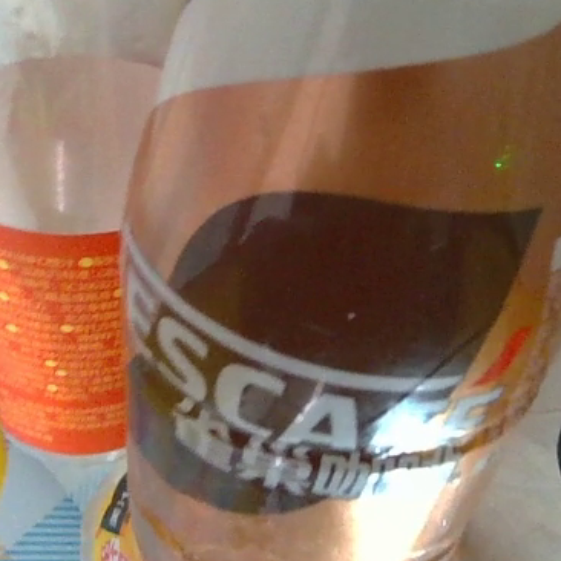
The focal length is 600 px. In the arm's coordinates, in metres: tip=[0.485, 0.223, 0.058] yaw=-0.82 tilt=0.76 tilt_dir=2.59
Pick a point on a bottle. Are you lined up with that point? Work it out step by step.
Bottle: at (356, 230)
Spot straight below the gripper: (281, 430)
Gap right in the image: about 0.014 m
Gap up in the image: about 0.052 m
Image right, in the arm's axes = (cos(yaw), sin(yaw)) = (cos(-0.82), sin(-0.82)) = (0.682, -0.731)
Image up, in the arm's axes = (-sin(yaw), cos(yaw)) = (0.731, 0.682)
Move = gap right * image right + gap up * image up = 0.014 * (0.682, -0.731) + 0.052 * (0.731, 0.682) = (0.048, 0.025) m
Goal = tip + move = (0.485, 0.223) + (0.048, 0.025) = (0.533, 0.248) m
Distance to move = sqrt(0.048^2 + 0.025^2) = 0.054 m
Lined up (within 0.02 m)? 0.054 >= 0.02, so no
